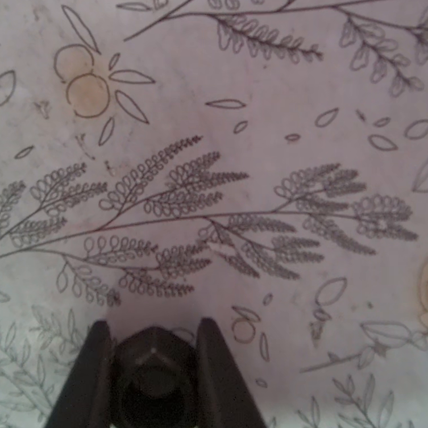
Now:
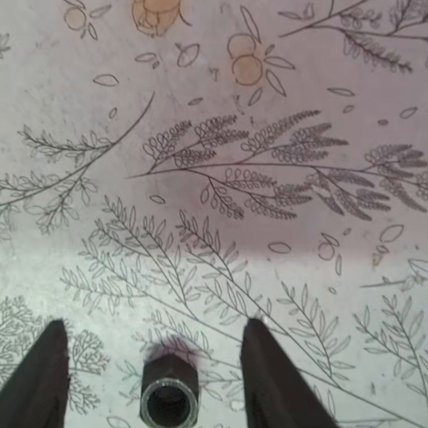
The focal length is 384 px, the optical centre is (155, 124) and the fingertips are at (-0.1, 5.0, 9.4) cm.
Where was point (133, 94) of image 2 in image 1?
out of view
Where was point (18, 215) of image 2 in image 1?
out of view
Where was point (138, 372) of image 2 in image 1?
out of view
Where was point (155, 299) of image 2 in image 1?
out of view
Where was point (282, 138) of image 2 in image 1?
[154, 184]
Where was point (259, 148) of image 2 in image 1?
[125, 202]
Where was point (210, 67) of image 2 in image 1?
[35, 101]
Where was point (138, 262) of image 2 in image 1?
out of view
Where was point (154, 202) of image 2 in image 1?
out of view
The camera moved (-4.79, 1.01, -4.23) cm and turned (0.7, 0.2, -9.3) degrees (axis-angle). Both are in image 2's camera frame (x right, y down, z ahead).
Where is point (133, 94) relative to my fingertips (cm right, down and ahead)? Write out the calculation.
Match in image 1: out of view, so can't triangulate
Estimated depth ≈ 13.9 cm
Right of the camera = (x - centre x) * depth / focal length = (133 - 155) * 13.9 / 384 = -0.8 cm
Down from the camera = (y - centre y) * depth / focal length = (94 - 124) * 13.9 / 384 = -1.1 cm
From the fingertips = (right, down, depth) - fingertips = (-0.8, -1.1, 13.9) - (-0.1, 5.0, 9.4) = (-0.7, -6.1, 4.5) cm
Between the fingers? no
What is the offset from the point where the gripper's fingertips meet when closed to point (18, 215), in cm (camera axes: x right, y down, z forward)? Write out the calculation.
Match in image 1: out of view, so can't triangulate
Estimated depth ≈ 14.5 cm
Right of the camera ≈ -5.2 cm
Down from the camera ≈ 3.2 cm
From the fingertips = (right, down, depth) - fingertips = (-5.2, 3.2, 14.5) - (-0.1, 5.0, 9.4) = (-5.1, -1.8, 5.1) cm
Between the fingers? no
